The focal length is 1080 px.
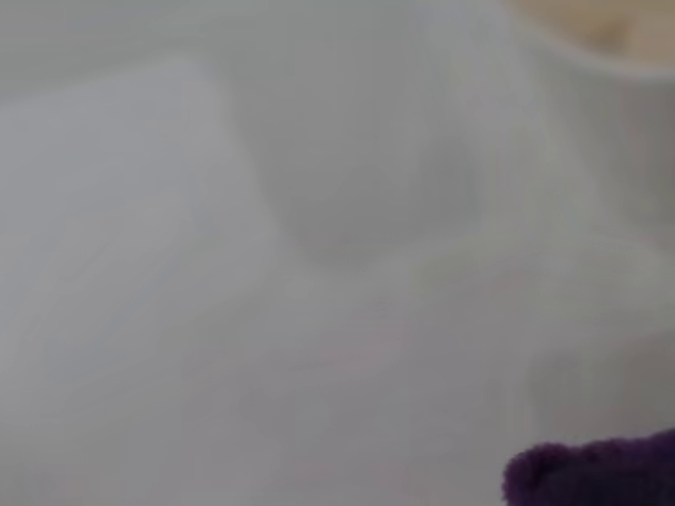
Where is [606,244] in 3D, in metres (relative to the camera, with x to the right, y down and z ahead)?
(0.061, -0.002, 0.242)

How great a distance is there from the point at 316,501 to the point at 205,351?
0.045 m

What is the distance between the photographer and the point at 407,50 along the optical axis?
0.897ft

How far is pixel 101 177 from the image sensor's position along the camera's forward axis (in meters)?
0.282

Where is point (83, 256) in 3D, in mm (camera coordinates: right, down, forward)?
(-62, 1, 275)

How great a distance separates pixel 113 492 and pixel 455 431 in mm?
78

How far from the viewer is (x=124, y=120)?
0.940 feet

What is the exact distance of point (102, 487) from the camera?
0.827 feet

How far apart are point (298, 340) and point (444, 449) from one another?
4.3 cm

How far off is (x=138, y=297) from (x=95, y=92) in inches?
2.41

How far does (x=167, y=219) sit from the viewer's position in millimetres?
273

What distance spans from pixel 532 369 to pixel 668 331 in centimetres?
3.1

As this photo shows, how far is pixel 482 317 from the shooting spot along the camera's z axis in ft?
0.798

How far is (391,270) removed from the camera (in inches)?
9.97

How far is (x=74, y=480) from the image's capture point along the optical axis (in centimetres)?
25.5

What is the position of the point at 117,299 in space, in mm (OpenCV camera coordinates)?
(-53, 11, 268)

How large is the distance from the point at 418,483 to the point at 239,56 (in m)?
0.121

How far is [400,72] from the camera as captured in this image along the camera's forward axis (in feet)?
0.892
